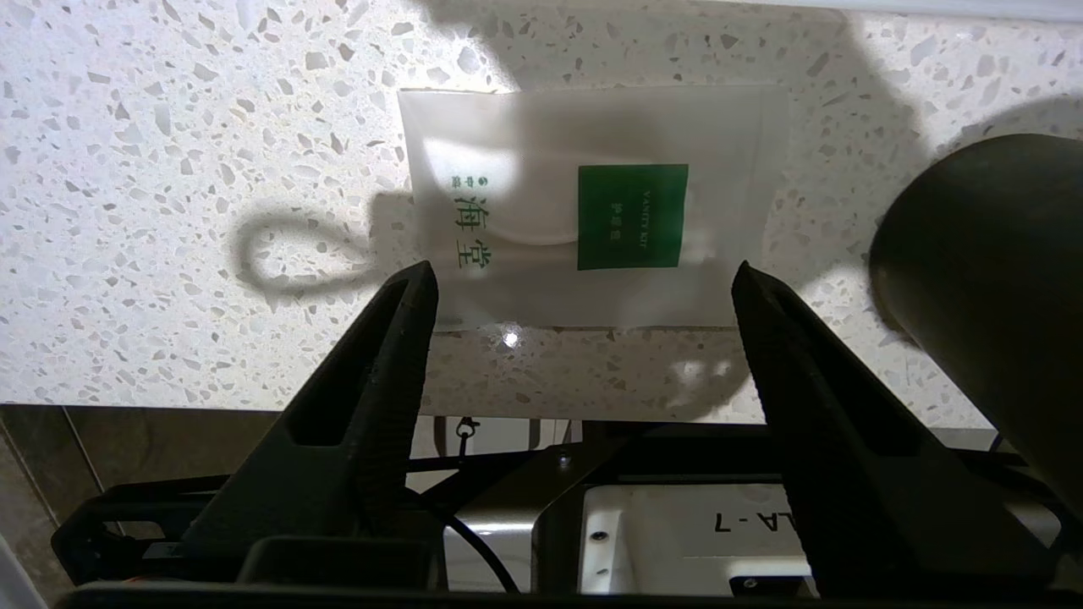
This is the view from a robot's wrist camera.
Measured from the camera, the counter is 14.7 cm away.
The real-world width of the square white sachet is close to 6.7 cm.
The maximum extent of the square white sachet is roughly 9.6 cm.
